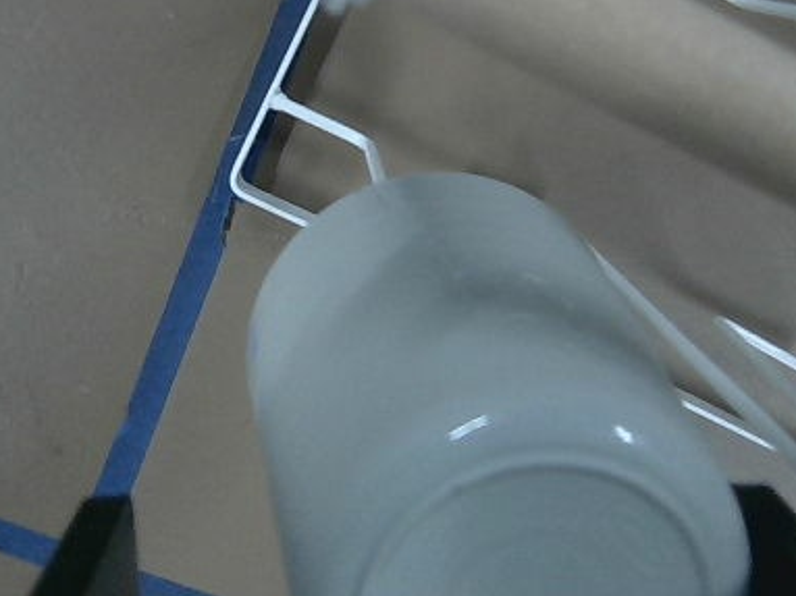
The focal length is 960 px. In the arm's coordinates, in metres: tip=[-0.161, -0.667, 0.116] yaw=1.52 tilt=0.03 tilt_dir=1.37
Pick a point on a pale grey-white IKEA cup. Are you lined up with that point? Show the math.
Pale grey-white IKEA cup: pixel (499, 491)
Where the gripper would land: (383, 334)
Gap right in the image: about 0.005 m
Gap up in the image: about 0.026 m (as if seen from straight overhead; perspective puts the point's pixel below the landing spot)
Image right, in the arm's axes = (cos(yaw), sin(yaw)) = (cos(1.52), sin(1.52)) = (0.051, 0.999)
Image up, in the arm's axes = (-sin(yaw), cos(yaw)) = (-0.999, 0.051)
Move = gap right * image right + gap up * image up = 0.005 * (0.051, 0.999) + 0.026 * (-0.999, 0.051) = (-0.026, 0.006) m
Goal = tip + move = (-0.161, -0.667) + (-0.026, 0.006) = (-0.187, -0.661) m
Distance to move = sqrt((-0.026)^2 + 0.006^2) = 0.027 m
Lined up (within 0.02 m)? 0.027 >= 0.02, so no
